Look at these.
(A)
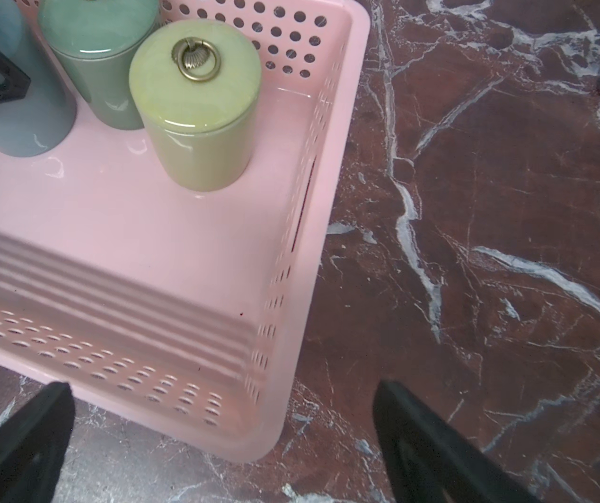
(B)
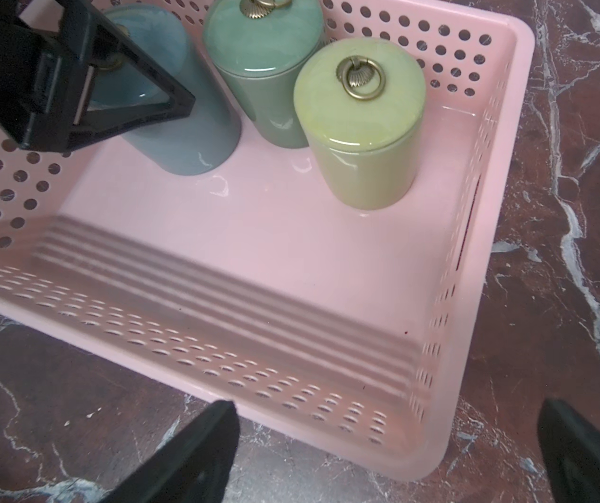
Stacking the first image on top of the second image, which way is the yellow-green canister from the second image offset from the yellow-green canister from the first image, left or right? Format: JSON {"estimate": "right"}
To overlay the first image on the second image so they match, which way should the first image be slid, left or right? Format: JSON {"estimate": "right"}
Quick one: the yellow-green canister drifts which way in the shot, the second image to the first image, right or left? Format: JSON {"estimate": "left"}
